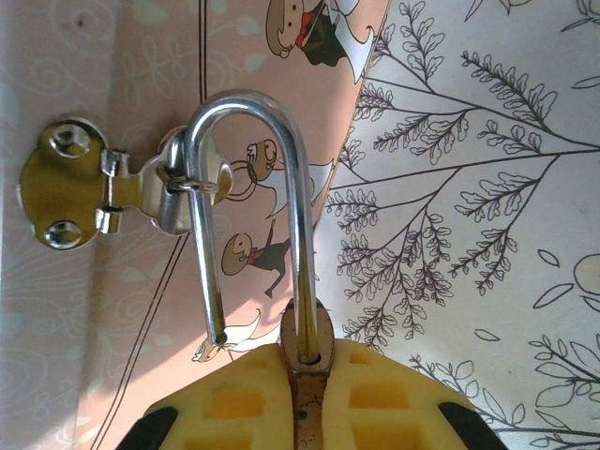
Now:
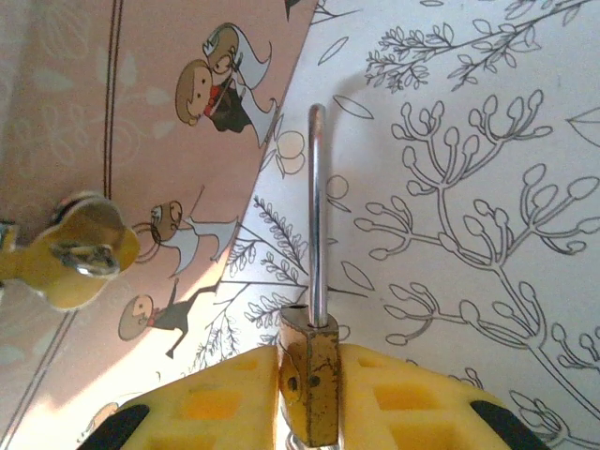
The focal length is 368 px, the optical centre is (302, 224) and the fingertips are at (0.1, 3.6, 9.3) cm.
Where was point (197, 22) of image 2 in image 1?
out of view
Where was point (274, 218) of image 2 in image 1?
[496, 74]
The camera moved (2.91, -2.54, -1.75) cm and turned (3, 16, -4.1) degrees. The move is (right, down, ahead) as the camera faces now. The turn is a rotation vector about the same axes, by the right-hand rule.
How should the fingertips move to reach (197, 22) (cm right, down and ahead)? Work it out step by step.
Match in image 1: out of view, so can't triangulate
Depth ≈ 7.5 cm
Right of the camera = (x − centre x) × depth / focal length = (197 − 302) × 7.5 / 368 = -2.1 cm
Down from the camera = (y − centre y) × depth / focal length = (22 − 224) × 7.5 / 368 = -4.1 cm
Offset = (right, down, depth) − fingertips = (-2.1, -4.1, 7.5) − (0.1, 3.6, 9.3) = (-2.2, -7.7, -1.8) cm
If I closed now, would that point be between the fingertips? no
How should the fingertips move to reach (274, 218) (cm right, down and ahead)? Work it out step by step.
Match in image 1: (496, 74)
Lens distortion: small
With the camera's turn undone = (496, 74) rotated by (-3, -16, 4.1) degrees = (385, 119)
Shift in x = 385 − 274 = 111 px
Pixels from centre = 385 − 302 = 83 px
Depth = (focal length × move right − pixels from centre × move ahead) / shift = (368 × 2.91 − 83 × (-1.75)) / 111 = (1070.88 − (-145.25)) / 111 = 1216.13 / 111 = 11.0 cm
Right of the camera = (x − centre x) × depth / focal length = (274 − 302) × 11.0 / 368 = -0.8 cm
Down from the camera = (y − centre y) × depth / focal length = (218 − 224) × 11.0 / 368 = -0.2 cm
Offset = (right, down, depth) − fingertips = (-0.8, -0.2, 11.0) − (0.1, 3.6, 9.3) = (-0.9, -3.8, 1.7) cm
If I closed now, would that point be between the fingertips? no
